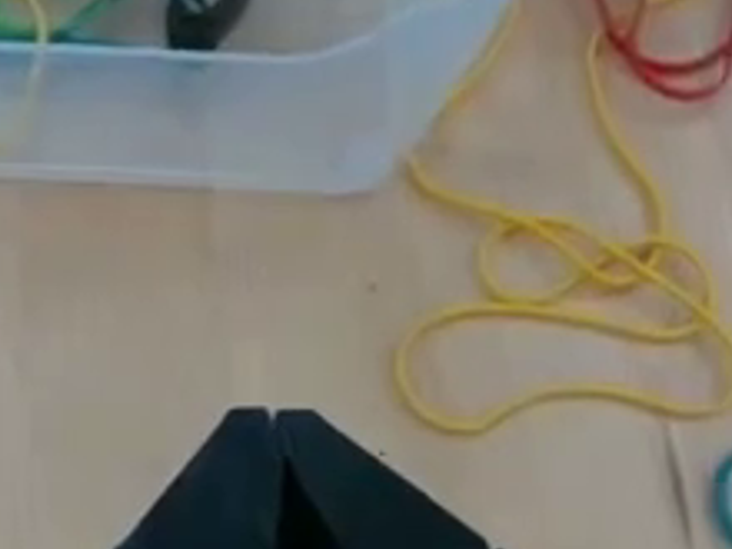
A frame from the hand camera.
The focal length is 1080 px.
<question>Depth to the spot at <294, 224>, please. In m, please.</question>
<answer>0.267 m.</answer>
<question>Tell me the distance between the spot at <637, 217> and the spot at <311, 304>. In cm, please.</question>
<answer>8.9 cm.</answer>
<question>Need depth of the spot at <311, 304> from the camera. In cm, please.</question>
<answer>25.7 cm.</answer>
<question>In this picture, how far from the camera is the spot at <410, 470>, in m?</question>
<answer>0.242 m.</answer>
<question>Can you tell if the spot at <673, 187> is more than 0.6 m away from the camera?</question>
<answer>No.</answer>
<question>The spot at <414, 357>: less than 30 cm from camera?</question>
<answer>Yes.</answer>
